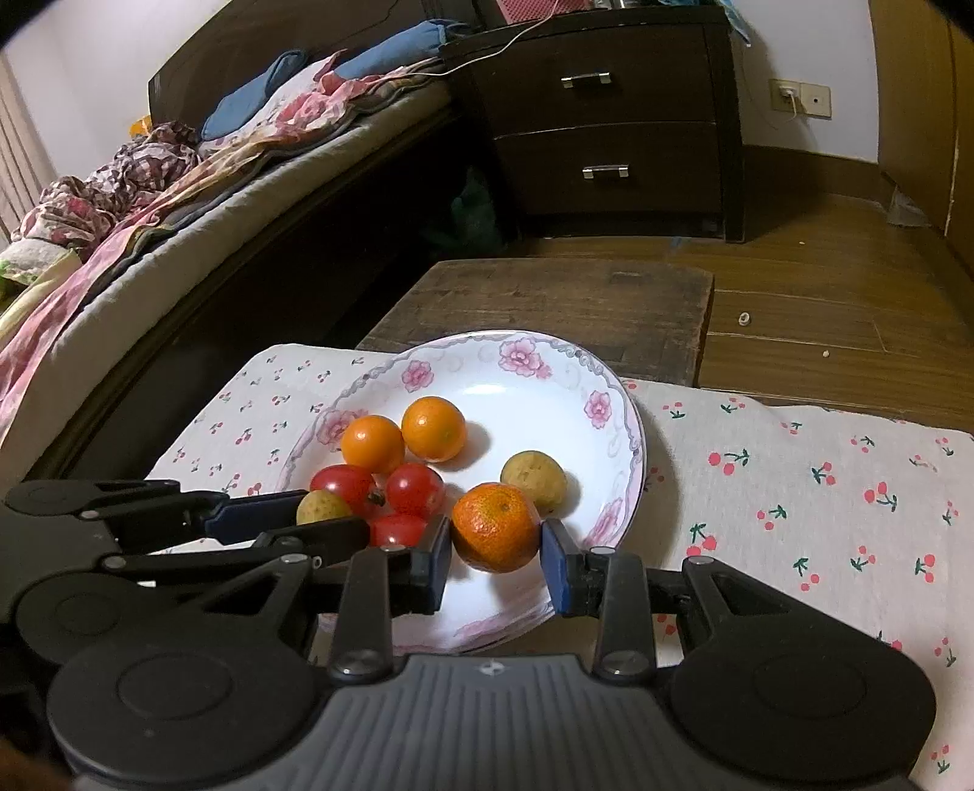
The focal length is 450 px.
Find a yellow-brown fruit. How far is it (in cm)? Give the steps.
Position in the image: (534, 481)
Opposite edges: (512, 457), (564, 502)
Size in the image = √((564 − 512)² + (502 − 457)²) = 69 px
Physical size ≈ 3.0 cm
Distance = focal length × physical size ÷ size in the image = 450 × 3.0 ÷ 69 = 19.6 cm
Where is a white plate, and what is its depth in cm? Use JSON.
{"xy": [548, 396], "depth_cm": 24.1}
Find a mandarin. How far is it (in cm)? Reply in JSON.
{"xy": [497, 527], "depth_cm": 13.9}
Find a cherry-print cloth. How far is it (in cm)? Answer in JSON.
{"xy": [822, 487], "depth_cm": 16.5}
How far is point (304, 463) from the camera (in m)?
0.24
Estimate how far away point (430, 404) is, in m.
0.23
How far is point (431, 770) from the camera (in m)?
0.04
